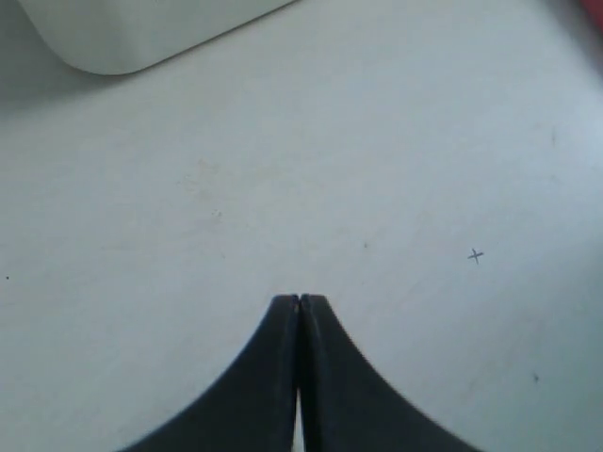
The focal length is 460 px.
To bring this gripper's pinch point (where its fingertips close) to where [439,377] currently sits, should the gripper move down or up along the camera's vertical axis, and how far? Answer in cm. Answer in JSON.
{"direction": "down", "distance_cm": 6.2}

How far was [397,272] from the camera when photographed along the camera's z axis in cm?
27.6

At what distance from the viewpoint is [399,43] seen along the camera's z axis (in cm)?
34.3

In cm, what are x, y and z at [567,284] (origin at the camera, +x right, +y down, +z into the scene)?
(16.0, 4.8, 28.0)

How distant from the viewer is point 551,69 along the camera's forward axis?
345 mm

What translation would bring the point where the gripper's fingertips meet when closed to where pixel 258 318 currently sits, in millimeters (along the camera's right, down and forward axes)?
(-25, 32, 141)

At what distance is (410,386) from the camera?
0.822 feet

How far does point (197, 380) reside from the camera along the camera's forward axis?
24.6 cm

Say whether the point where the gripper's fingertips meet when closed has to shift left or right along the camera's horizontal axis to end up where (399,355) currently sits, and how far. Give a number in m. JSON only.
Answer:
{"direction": "right", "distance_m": 0.053}

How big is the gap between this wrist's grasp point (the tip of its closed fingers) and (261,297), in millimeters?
149

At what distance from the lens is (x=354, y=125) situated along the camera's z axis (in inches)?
12.37

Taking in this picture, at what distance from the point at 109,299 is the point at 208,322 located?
57mm

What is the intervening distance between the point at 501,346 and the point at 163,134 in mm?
242

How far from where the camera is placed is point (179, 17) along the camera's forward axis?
0.287 metres

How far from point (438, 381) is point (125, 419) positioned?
164 millimetres

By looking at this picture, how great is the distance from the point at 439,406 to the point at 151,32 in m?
0.271

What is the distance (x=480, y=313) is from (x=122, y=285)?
0.205 metres

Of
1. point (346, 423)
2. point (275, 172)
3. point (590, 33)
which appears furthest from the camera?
point (590, 33)

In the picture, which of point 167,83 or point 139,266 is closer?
point 139,266

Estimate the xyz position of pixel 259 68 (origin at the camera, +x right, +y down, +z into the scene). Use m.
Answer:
(-0.029, -0.097, 0.329)

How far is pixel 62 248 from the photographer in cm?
27.2

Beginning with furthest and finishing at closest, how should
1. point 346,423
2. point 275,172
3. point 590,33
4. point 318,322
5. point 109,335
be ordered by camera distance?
point 590,33 → point 275,172 → point 109,335 → point 318,322 → point 346,423

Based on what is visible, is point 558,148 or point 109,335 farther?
point 558,148

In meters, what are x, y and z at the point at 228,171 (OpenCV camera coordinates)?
(-0.046, -0.021, 0.295)

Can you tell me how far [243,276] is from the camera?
0.883 feet

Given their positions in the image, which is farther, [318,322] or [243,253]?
[243,253]
